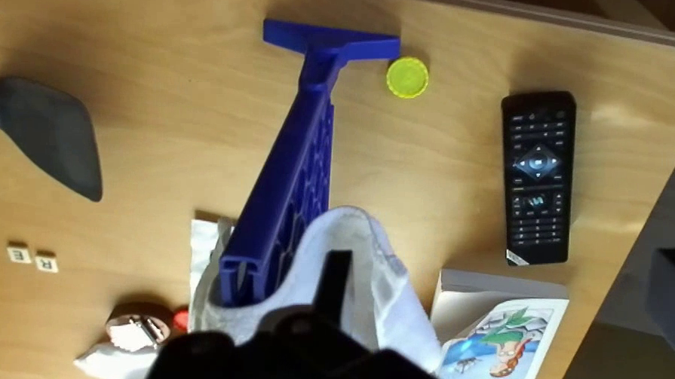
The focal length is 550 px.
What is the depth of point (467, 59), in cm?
42.0
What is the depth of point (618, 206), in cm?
49.3
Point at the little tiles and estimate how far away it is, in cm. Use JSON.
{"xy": [44, 263], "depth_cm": 56.0}
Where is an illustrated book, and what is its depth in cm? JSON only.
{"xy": [503, 346], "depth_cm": 55.5}
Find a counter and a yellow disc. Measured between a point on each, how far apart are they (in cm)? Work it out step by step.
Counter: at (164, 152), depth ≈ 47.9 cm
Yellow disc: at (407, 77), depth ≈ 42.6 cm
Gap in the image plane ≈ 21.6 cm
Depth gap = 47.9 - 42.6 = 5.3 cm
Distance = √(gap in the image plane² + depth gap²) = √(21.6² + 5.3²) = 22.2 cm
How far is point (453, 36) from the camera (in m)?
0.411
